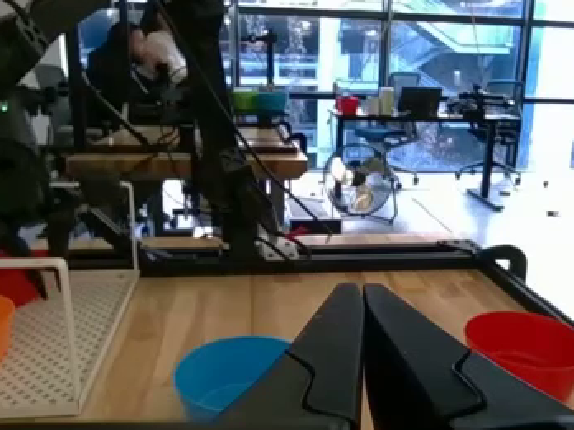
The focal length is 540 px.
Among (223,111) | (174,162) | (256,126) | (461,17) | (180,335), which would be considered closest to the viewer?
(180,335)

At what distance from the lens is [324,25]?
4789mm

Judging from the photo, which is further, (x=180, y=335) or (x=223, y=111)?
(x=223, y=111)

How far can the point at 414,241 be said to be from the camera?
922mm

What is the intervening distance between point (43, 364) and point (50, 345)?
0.131ft

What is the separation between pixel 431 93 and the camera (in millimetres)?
4517

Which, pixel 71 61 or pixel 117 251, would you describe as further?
pixel 71 61

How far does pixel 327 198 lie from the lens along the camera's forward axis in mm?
4264

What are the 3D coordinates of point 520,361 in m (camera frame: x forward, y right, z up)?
(0.539, 0.242, -0.152)

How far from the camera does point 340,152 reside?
15.298 feet

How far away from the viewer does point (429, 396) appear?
0.066 metres

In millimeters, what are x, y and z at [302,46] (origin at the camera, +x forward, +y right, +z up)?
(4837, 147, 1509)

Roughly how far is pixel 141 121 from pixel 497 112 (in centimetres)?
366.6

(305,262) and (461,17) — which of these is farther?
(461,17)

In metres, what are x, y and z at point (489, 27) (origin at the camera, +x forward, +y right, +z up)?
(4.809, 1.851, 1.722)

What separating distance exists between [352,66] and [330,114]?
0.481 m

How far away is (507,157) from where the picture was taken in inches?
197.71

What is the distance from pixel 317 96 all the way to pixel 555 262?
2.455 metres

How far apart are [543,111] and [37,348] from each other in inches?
207.43

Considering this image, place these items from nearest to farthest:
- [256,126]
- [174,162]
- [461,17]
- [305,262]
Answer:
1. [305,262]
2. [174,162]
3. [256,126]
4. [461,17]

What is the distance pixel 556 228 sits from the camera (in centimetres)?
412.2

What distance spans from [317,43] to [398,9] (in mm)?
786

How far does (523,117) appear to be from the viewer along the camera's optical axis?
4.977 m
